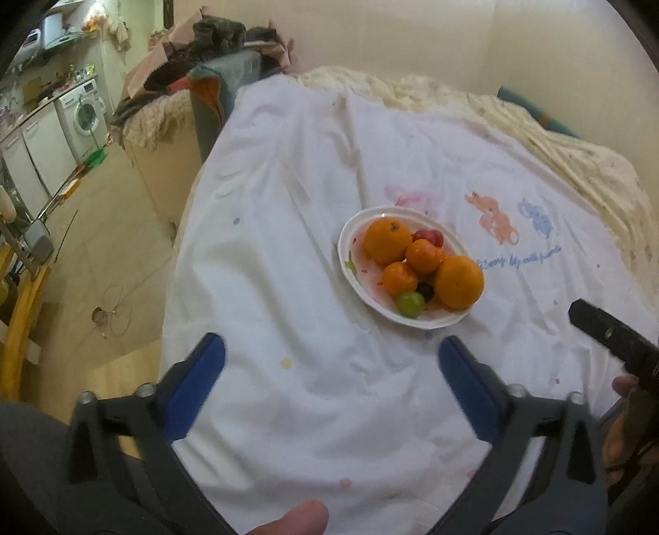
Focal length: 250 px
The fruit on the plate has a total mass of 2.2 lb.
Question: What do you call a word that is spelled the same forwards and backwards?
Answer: A word spelled the same forwards and backwards is called a palindrome.

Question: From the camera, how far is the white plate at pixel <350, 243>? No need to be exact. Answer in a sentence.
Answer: The distance between the camera and the white plate at pixel <350, 243> comes out to 327 mm.

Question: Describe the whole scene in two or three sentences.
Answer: A gripper with two blue-padded jaws is held over a surface covered by a white cloth with small printed animals, where a plate of fruit is sitting. A pile of clothes or fabric lies beyond the cloth. On the left is a tiled floor leading to a washing machine and white cabinets.

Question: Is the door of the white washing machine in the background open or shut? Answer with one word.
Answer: Shut

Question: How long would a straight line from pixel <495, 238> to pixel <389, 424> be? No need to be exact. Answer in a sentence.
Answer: The segment joining pixel <495, 238> and pixel <389, 424> has a length of 351 mm.

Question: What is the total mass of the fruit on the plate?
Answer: The fruit on the plate has a total mass of 2.2 lb.

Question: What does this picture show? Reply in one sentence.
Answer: It shows a plate of oranges and other small fruit on a white printed cloth, seen from above a gripper's two open jaws.

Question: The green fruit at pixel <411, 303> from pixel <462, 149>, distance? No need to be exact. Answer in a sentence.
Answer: The distance of the green fruit at pixel <411, 303> from pixel <462, 149> is about 541 mm.

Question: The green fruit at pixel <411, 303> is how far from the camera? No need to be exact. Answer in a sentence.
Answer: By my estimate, the green fruit at pixel <411, 303> is 269 mm from the camera.

